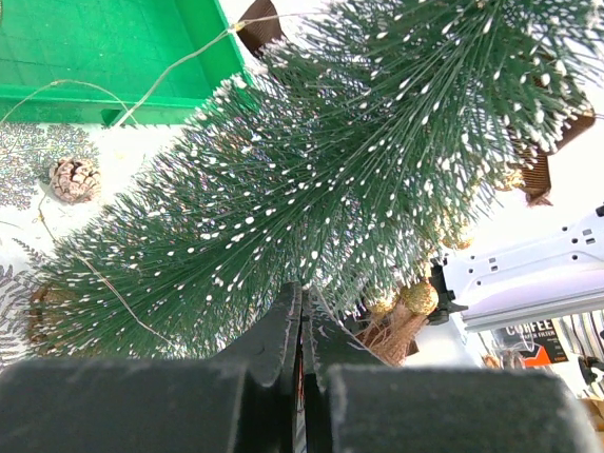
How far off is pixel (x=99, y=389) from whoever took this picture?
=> 1.3 in
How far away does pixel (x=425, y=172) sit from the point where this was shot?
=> 6.1 in
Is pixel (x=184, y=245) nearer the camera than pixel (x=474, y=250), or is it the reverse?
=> Pixel (x=184, y=245)
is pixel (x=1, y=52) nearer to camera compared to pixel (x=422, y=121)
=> No
